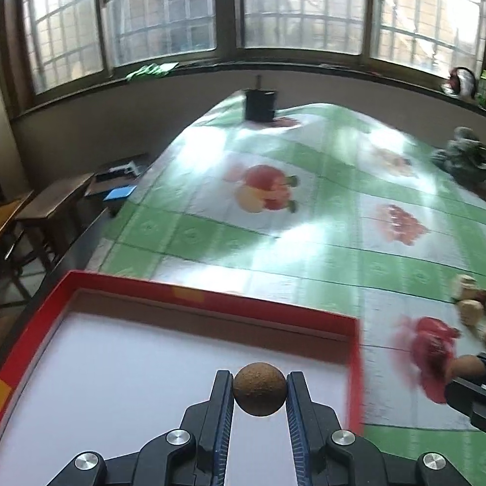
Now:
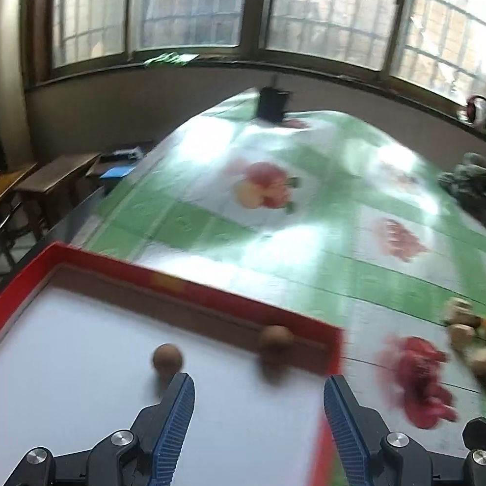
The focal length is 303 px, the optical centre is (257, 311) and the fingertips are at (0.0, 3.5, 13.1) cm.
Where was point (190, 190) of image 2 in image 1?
[193, 202]
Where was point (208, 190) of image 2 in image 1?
[211, 200]
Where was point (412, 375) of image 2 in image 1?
[428, 354]
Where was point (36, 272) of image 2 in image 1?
[57, 301]
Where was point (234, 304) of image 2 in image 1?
[252, 307]
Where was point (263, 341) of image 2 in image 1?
[284, 339]
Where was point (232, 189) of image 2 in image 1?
[234, 196]
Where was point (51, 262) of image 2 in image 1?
[70, 289]
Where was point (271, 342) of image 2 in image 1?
[291, 339]
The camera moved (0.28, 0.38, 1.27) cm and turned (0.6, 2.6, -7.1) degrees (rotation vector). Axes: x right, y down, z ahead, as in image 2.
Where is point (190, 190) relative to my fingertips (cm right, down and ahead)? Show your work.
In image 1: (193, 202)
Lens distortion: too large to triangulate
Depth by eye ~ 31.2 cm
Right of the camera ~ -7.5 cm
Down from the camera ~ -13.4 cm
Offset = (right, down, depth) - fingertips = (-7.5, -13.4, 31.2) - (0.0, 3.5, 13.1) = (-7.5, -16.9, 18.1) cm
Between the fingers? no
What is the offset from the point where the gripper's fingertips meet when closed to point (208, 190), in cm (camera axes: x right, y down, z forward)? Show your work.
In image 1: (211, 200)
Lens distortion: small
Without the rotation = (211, 200) rotated by (-0.6, -2.6, 7.1) degrees = (211, 197)
Disparity in y = 197 - 190 = 7 px, too small to triangulate
Depth by eye ~ 31.7 cm
Right of the camera ~ -5.5 cm
Down from the camera ~ -13.5 cm
Offset = (right, down, depth) - fingertips = (-5.5, -13.5, 31.7) - (0.0, 3.5, 13.1) = (-5.5, -17.0, 18.6) cm
Between the fingers? no
